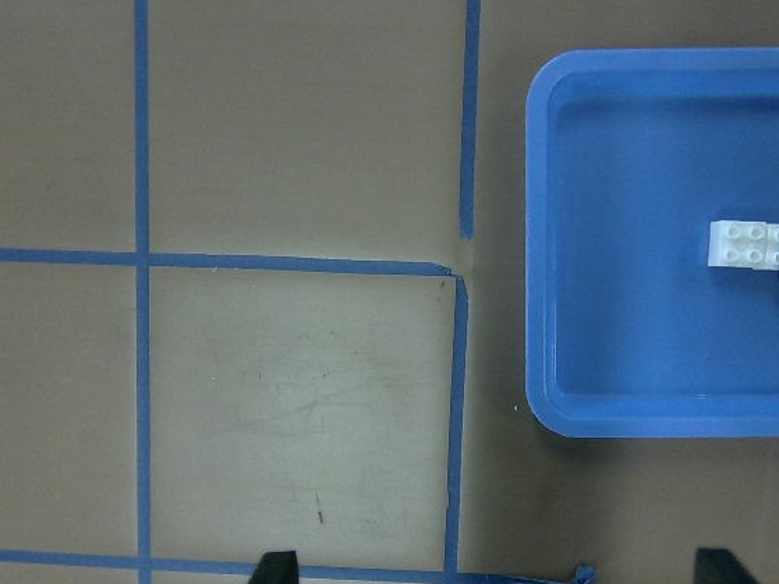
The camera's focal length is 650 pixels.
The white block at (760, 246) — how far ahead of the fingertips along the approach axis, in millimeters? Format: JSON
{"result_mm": 305}

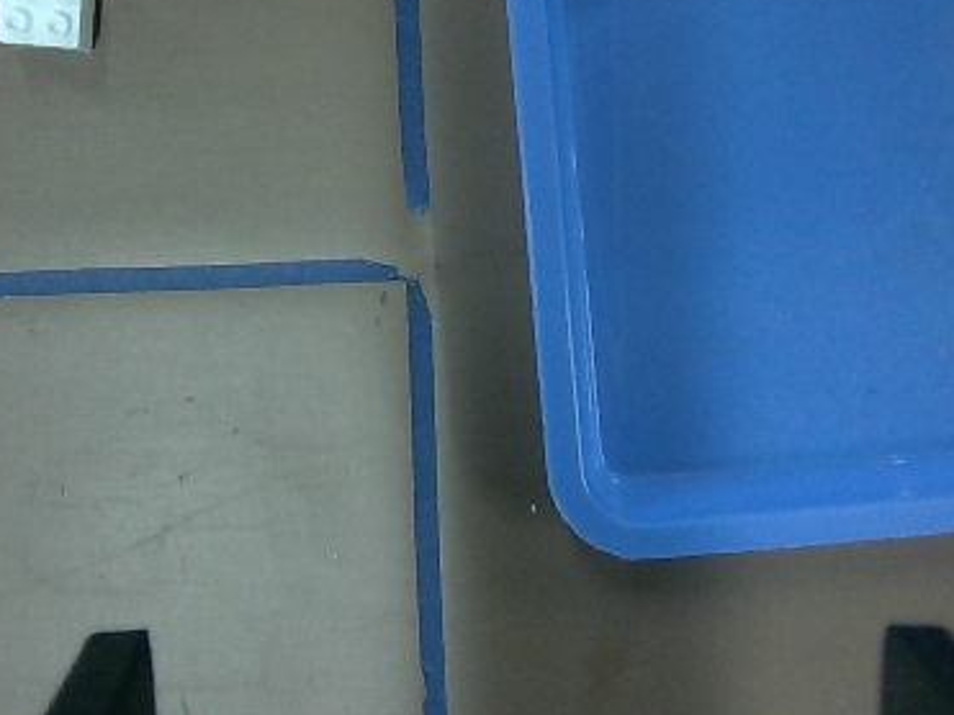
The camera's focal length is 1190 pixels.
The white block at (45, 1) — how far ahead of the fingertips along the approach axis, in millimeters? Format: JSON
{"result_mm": 321}

